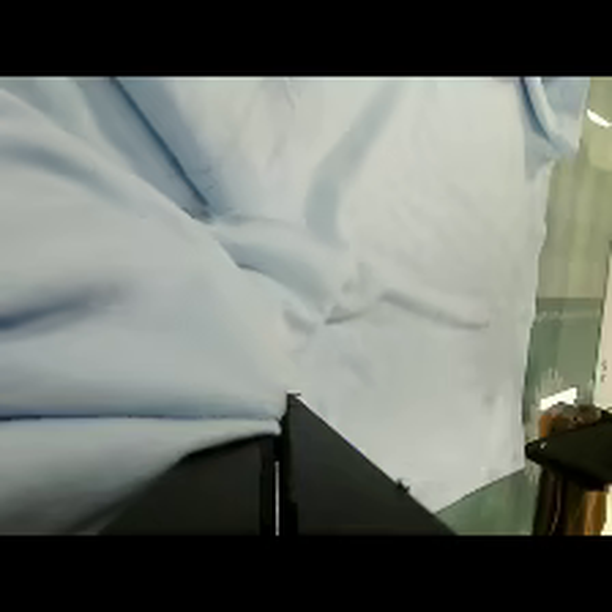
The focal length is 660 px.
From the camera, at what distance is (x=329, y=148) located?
12.54 inches

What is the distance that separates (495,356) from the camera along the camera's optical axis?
0.51 m

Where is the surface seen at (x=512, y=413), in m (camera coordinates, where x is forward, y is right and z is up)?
(0.541, 0.187, -0.080)

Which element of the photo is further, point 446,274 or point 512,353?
point 512,353

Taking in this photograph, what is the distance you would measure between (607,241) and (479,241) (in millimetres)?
325

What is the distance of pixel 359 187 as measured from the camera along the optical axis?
1.113 feet

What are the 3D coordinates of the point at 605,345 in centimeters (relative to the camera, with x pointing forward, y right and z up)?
(73.6, 35.9, -3.3)

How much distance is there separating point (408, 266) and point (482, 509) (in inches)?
9.62

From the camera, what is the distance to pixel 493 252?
18.85 inches

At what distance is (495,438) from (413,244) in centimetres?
20.9

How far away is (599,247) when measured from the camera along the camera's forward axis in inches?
26.98

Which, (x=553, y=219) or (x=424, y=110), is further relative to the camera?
(x=553, y=219)

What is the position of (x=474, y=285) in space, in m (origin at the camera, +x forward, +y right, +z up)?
(0.460, 0.132, 0.022)

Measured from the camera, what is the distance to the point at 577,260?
63.5cm

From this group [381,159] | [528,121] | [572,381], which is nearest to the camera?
[381,159]

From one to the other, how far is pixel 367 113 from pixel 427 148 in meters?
0.07

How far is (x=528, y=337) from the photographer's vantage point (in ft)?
1.82

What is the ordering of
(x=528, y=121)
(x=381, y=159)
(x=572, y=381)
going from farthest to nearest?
(x=572, y=381) → (x=528, y=121) → (x=381, y=159)

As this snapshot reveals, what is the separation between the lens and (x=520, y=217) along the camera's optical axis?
1.679 feet

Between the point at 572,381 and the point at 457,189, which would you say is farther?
the point at 572,381

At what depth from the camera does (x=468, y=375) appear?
0.47m

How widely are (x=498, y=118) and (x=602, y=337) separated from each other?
37.4cm

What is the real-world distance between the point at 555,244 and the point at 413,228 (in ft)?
0.85
